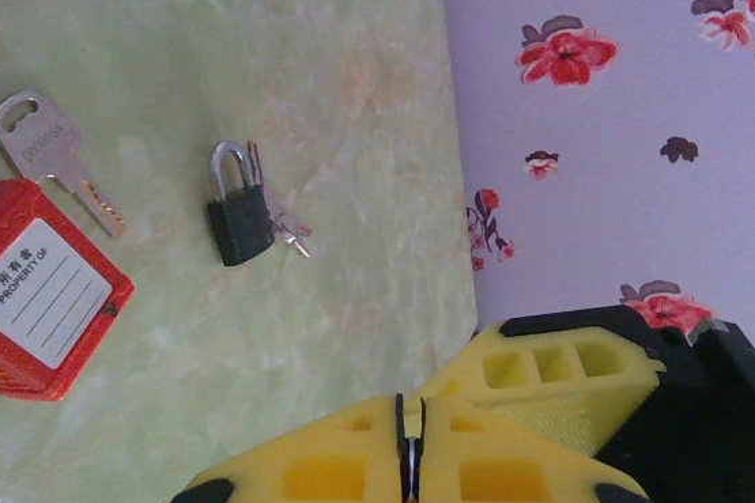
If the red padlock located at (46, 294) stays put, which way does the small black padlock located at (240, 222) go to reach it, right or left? left
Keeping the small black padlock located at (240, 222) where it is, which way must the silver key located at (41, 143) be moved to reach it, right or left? right
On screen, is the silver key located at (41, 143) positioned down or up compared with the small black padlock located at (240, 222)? up
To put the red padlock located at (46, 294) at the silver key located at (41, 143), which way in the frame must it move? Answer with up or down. up
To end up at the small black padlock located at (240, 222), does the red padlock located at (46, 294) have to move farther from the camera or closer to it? farther
